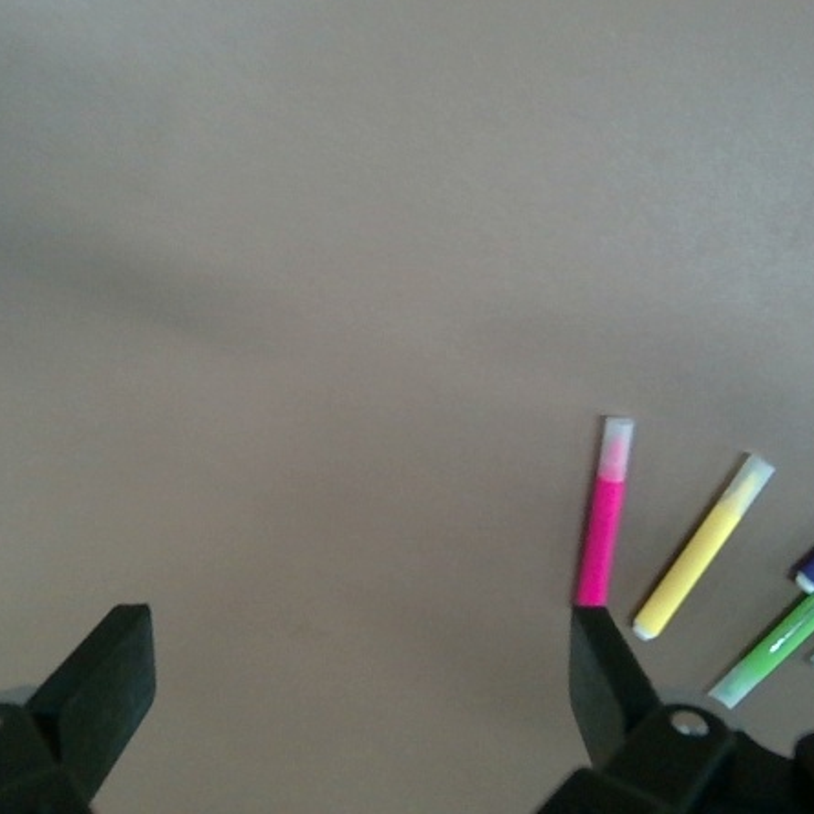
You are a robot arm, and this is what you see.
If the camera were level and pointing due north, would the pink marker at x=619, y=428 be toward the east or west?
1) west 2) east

2

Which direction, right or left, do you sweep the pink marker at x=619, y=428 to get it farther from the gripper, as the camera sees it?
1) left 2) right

2

